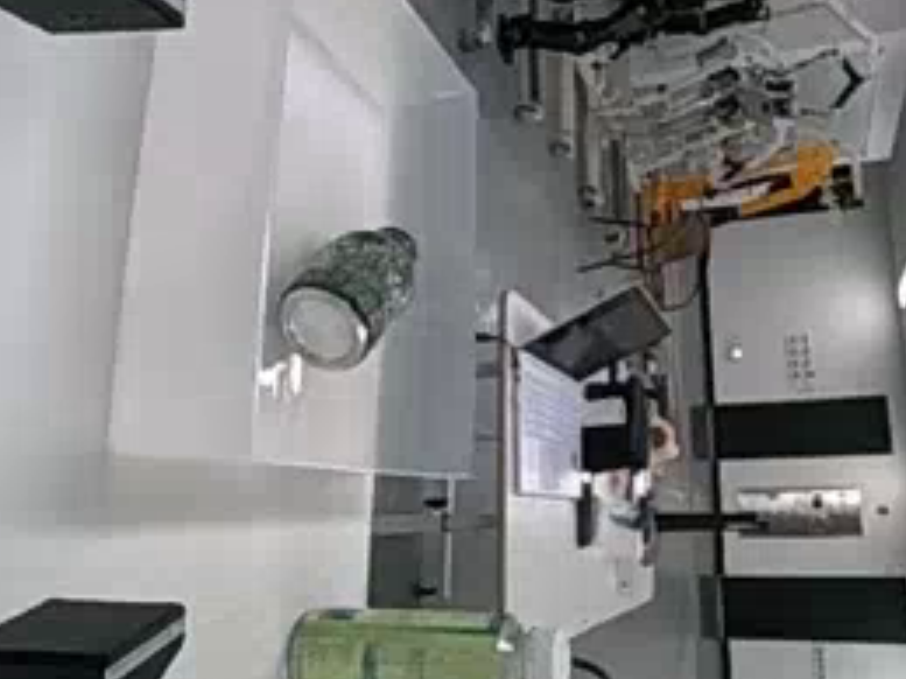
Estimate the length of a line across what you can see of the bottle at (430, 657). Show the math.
True size ≈ 17.9 cm
Edge pixels: (292, 646), (567, 668)
Apparent size = √((567 − 292)² + (668 − 646)²) = 276 px
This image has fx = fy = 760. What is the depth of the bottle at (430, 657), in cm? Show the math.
Distance = focal length × true size ÷ apparent size = 760 × 17.9 ÷ 276 = 49.3 cm
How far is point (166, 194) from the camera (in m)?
0.39
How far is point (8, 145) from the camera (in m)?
0.33
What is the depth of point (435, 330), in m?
0.62
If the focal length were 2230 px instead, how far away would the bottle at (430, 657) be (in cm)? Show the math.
Distance = focal length × true size ÷ apparent size = 2230 × 17.9 ÷ 276 = 144.6 cm
